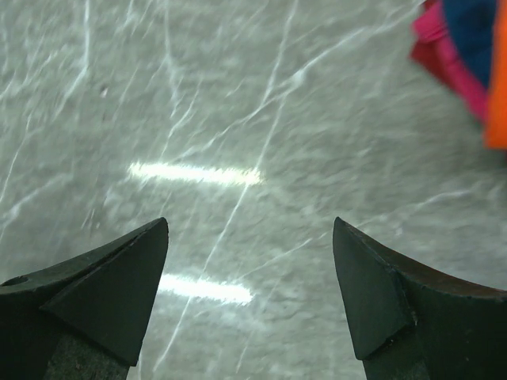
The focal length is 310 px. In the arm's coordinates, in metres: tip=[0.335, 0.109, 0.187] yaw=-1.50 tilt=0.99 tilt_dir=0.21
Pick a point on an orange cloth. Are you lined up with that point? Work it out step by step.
Orange cloth: at (495, 134)
Where the gripper would land, going straight down: (291, 222)
Gap right in the image ~ 0.152 m
Gap up in the image ~ 0.062 m
Image right, in the arm's axes = (cos(yaw), sin(yaw)) = (cos(-1.50), sin(-1.50)) = (0.071, -0.997)
Image up, in the arm's axes = (-sin(yaw), cos(yaw)) = (0.997, 0.071)
Move = gap right * image right + gap up * image up = 0.152 * (0.071, -0.997) + 0.062 * (0.997, 0.071) = (0.073, -0.147) m
New position = tip + move = (0.335, 0.109) + (0.073, -0.147) = (0.408, -0.038) m
Length of the move = sqrt(0.073**2 + (-0.147)**2) = 0.164 m
Lined up (within 0.02 m)? 0.164 >= 0.02, so no
